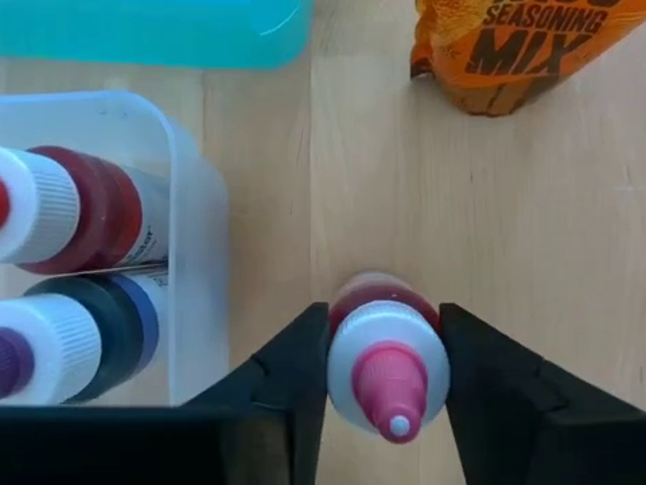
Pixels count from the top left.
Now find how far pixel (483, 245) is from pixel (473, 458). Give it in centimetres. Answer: 11.6 cm
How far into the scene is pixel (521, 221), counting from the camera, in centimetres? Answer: 17.9 cm
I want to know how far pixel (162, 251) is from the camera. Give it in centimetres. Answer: 14.9 cm
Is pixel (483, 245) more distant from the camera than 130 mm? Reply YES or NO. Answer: YES
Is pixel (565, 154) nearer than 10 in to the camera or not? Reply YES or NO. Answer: YES
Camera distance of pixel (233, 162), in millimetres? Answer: 193 mm
